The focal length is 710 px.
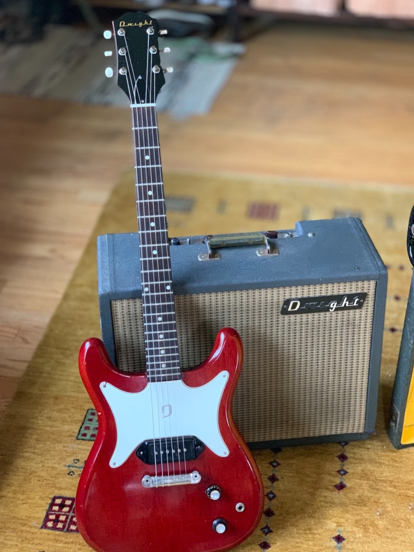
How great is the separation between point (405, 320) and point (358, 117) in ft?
5.55

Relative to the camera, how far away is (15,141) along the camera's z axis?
2.72 metres

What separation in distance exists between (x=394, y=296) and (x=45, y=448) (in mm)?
1006

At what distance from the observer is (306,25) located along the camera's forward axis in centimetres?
379

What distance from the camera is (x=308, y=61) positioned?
338 cm

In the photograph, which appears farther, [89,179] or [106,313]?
[89,179]

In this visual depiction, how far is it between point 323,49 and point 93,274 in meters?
2.04

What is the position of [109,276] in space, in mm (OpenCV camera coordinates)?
(-181, 0, 1307)

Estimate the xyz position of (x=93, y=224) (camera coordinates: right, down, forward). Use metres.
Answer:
(-0.36, -0.16, 2.26)

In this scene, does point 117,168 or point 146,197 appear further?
point 117,168

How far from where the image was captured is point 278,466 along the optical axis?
149 cm

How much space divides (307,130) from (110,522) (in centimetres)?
194

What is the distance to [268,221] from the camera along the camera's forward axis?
2.24 meters

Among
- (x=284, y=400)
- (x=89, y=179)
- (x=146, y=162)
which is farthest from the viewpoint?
(x=89, y=179)

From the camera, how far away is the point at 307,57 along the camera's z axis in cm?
343

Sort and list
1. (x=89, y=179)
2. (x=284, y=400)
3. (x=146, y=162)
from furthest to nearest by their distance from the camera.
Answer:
1. (x=89, y=179)
2. (x=284, y=400)
3. (x=146, y=162)

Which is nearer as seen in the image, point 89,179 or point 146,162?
point 146,162

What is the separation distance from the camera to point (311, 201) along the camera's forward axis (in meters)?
2.36

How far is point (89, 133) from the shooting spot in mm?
2792

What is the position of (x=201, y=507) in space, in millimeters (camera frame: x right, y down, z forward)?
(-9, 414, 1265)

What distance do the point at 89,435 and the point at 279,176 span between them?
1.28 m

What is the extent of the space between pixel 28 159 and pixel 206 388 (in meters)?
1.64

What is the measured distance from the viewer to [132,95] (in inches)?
46.2
